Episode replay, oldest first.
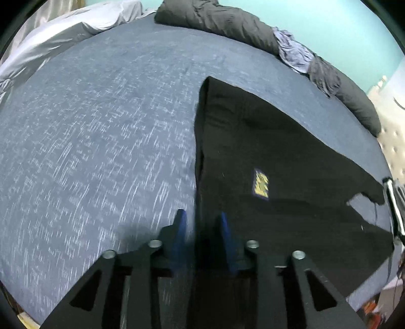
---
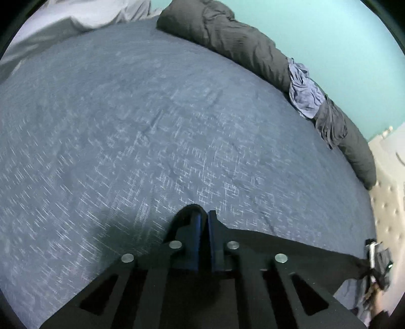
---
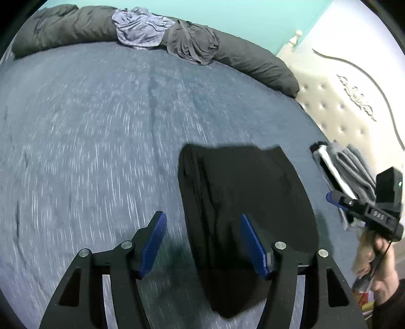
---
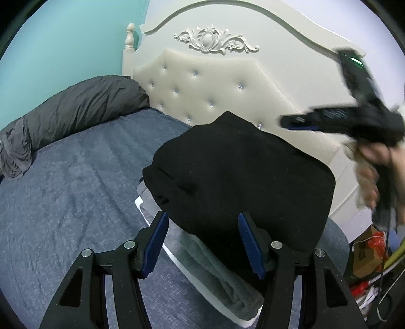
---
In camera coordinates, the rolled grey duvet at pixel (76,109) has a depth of 19 inches.
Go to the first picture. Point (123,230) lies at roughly 5 inches from the camera.
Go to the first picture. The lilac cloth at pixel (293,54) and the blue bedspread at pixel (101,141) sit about 35 inches from each other.
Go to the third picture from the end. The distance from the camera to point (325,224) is 12 inches.
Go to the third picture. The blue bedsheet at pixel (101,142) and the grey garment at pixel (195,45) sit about 25 inches from each other.
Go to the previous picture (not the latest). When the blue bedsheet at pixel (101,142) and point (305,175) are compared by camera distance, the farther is point (305,175).
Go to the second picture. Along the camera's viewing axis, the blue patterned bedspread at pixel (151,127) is 8 inches out.
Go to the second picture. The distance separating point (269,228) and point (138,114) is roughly 11 inches.
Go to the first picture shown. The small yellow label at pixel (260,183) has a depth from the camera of 7 inches.
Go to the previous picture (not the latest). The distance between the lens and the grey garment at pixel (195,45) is 21 inches.
